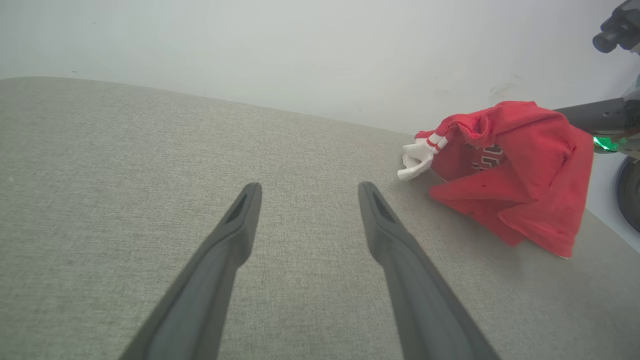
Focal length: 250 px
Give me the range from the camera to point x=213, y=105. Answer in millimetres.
391
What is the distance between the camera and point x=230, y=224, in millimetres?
84
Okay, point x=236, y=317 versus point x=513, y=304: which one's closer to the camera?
point x=236, y=317
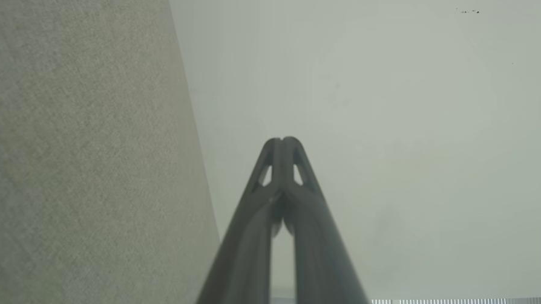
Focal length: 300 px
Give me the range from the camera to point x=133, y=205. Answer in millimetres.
268
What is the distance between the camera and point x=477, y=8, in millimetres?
518
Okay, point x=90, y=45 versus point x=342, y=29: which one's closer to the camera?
point x=90, y=45
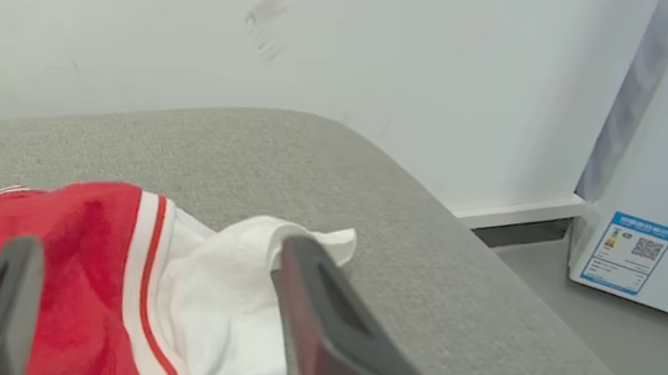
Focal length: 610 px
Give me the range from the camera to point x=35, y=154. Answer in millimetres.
356
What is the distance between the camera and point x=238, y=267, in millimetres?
241
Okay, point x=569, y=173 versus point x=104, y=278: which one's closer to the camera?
point x=104, y=278
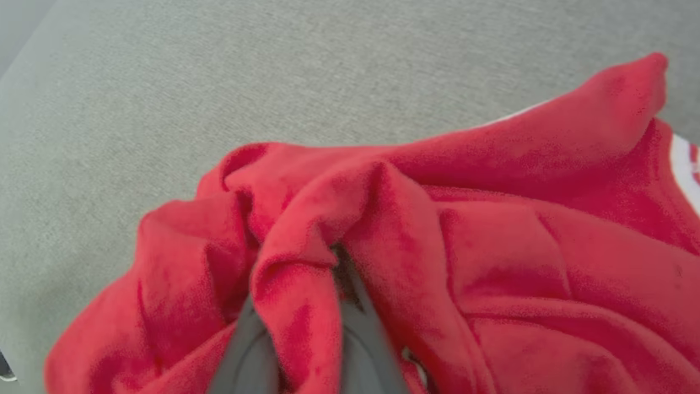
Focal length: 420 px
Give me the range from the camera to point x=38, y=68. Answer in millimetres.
430
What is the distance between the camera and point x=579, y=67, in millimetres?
236
